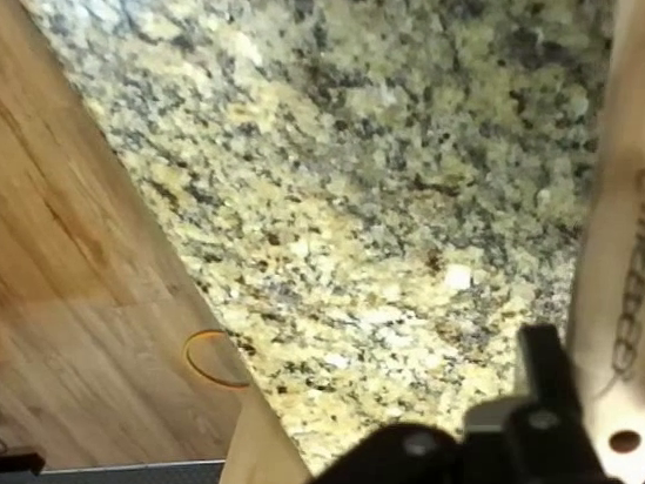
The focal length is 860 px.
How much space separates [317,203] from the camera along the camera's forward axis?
0.386 metres

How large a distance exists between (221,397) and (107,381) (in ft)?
0.872

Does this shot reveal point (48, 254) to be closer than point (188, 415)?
Yes

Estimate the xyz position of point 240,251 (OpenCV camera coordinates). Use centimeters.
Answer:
(-3.7, 0.5, 41.7)

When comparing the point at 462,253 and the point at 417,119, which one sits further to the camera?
the point at 462,253

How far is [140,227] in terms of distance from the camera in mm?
1714

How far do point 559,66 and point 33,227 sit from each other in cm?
158.9

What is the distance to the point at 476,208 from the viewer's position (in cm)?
37.0

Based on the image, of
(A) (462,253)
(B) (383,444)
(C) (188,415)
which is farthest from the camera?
(C) (188,415)

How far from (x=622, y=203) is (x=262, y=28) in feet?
0.709

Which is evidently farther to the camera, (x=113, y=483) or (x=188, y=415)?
(x=113, y=483)

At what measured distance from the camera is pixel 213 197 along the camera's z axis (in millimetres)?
396

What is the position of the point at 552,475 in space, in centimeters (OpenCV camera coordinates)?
(2.8, 2.9, 10.2)

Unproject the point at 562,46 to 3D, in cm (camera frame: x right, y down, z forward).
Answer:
(8.7, -7.1, 30.8)

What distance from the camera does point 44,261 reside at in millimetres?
1835

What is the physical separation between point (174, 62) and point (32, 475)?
234.1 centimetres

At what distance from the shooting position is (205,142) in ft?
1.229

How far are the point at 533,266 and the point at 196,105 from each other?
0.527ft

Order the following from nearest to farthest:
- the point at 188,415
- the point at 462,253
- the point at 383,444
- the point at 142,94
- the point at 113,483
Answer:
the point at 383,444
the point at 142,94
the point at 462,253
the point at 188,415
the point at 113,483

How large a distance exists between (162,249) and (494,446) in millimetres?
1651

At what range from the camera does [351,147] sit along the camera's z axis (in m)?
0.360

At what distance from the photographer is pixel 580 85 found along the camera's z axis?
31.8 cm

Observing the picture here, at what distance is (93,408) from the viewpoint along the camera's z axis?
7.213ft
